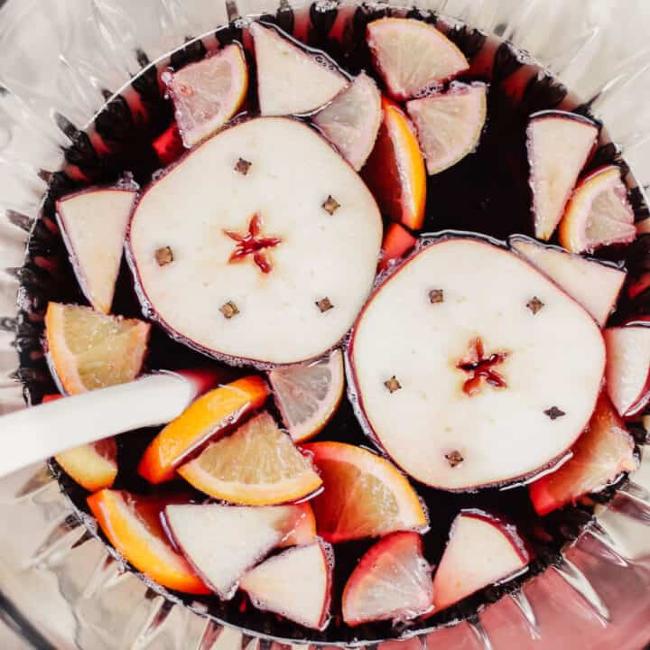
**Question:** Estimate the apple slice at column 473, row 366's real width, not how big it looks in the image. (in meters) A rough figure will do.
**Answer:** I'd estimate 0.07m.

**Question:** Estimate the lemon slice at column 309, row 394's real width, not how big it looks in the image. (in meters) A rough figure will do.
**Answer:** I'd estimate 0.03m.

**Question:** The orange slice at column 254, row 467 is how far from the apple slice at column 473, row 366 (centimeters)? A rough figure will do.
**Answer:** My estimate is 7cm.

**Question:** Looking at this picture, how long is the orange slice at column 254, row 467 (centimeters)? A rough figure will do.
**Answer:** Roughly 4cm.

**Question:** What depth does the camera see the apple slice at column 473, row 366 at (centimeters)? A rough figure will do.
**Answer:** It's roughly 33cm from the lens.

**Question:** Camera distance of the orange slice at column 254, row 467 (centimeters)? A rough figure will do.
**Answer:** About 33cm.

